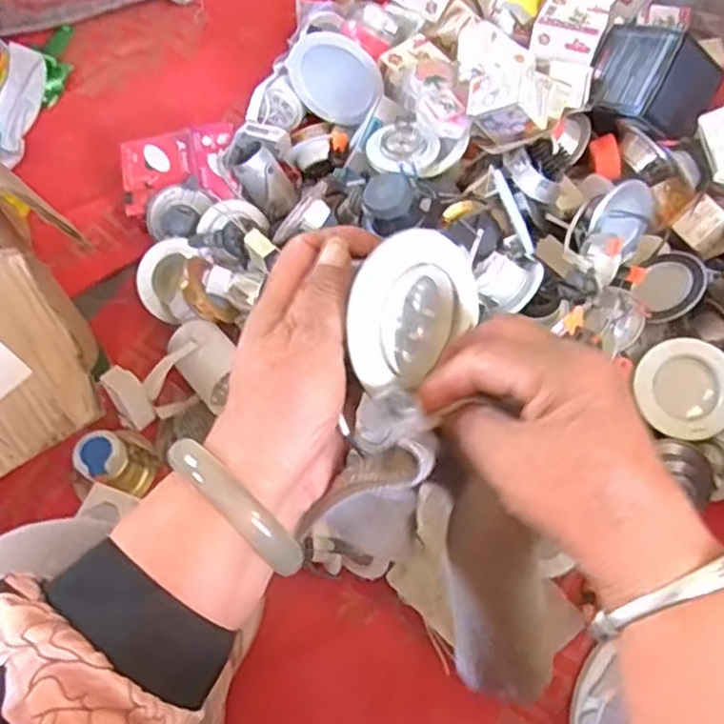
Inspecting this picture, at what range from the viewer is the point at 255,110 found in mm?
1040

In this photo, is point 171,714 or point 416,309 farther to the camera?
point 416,309

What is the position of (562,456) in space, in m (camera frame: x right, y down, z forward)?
(0.072, 0.034, 0.260)

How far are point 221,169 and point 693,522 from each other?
0.828m

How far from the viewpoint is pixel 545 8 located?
0.967 m

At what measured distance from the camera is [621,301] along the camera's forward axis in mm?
817

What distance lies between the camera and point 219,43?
3.938ft

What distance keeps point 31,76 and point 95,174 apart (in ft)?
0.578

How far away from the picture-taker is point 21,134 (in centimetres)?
106.4

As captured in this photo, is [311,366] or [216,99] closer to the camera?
[311,366]

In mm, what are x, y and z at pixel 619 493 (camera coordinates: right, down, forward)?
(92, 47, 256)

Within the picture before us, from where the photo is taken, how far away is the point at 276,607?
0.786 m

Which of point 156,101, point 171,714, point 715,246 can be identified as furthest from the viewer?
point 156,101

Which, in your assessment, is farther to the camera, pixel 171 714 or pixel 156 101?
pixel 156 101

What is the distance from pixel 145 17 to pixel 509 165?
765 millimetres

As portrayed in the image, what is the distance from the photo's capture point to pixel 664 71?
88.2cm

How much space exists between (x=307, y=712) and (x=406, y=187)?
574 mm

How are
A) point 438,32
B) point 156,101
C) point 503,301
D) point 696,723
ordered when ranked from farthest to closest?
point 156,101 → point 438,32 → point 503,301 → point 696,723

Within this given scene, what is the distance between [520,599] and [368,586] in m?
0.436

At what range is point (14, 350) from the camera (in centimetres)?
56.7

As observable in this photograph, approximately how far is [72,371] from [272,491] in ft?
1.152

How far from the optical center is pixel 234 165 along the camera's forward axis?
0.949 metres

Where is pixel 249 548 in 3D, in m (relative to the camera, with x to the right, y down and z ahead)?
(-0.047, 0.078, 0.300)
